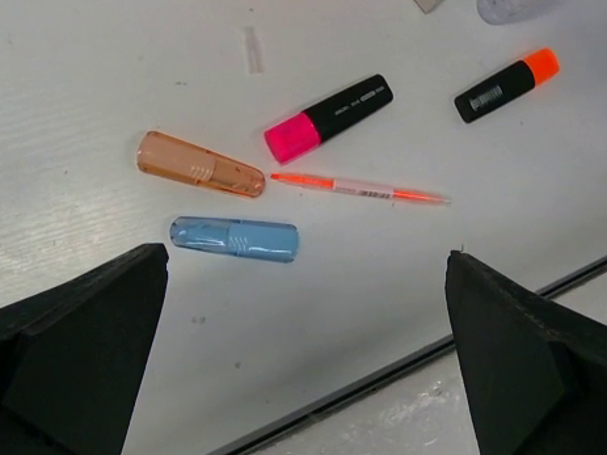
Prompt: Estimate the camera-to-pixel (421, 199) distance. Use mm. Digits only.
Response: 398

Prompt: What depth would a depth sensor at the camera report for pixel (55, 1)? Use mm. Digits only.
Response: 332

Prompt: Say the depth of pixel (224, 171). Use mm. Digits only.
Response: 345

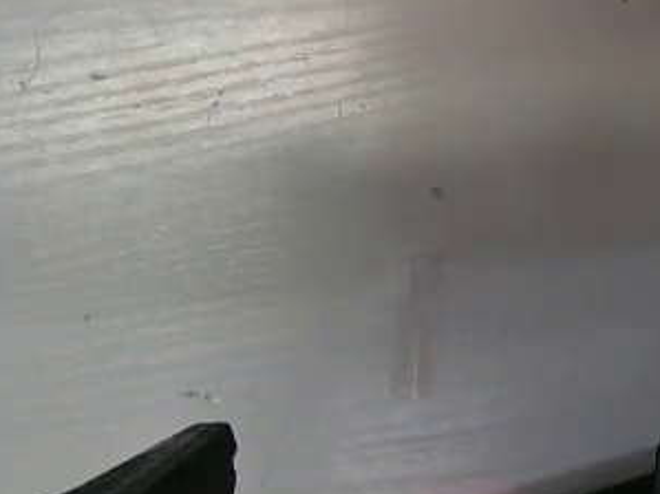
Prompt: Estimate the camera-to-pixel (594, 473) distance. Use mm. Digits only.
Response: 210

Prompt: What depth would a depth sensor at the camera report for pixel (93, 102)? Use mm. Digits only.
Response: 206

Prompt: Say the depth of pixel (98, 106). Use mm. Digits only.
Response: 206

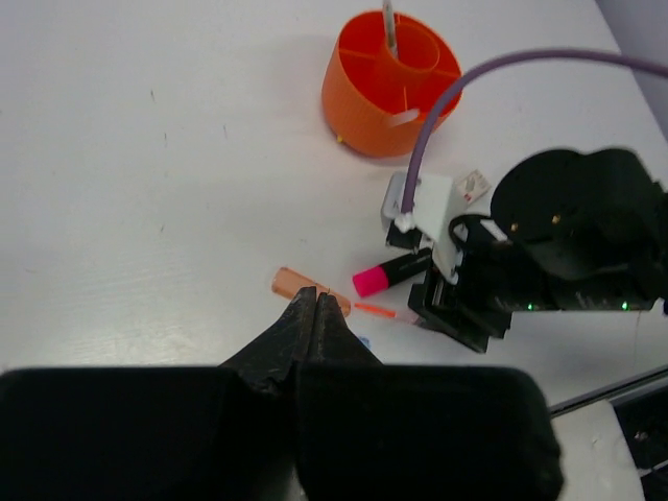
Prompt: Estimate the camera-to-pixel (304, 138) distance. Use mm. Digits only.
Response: 486

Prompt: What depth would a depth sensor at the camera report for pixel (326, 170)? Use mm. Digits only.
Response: 480

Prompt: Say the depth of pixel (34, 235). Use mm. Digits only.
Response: 372

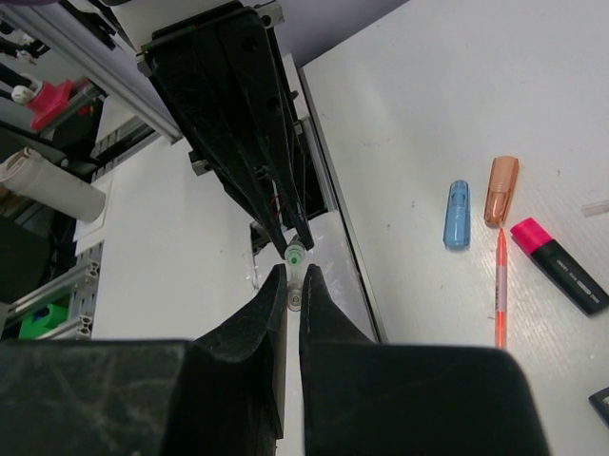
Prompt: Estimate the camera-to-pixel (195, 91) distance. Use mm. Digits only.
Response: 186

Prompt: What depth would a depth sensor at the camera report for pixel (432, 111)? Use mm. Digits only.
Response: 521

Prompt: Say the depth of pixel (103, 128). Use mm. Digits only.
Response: 1051

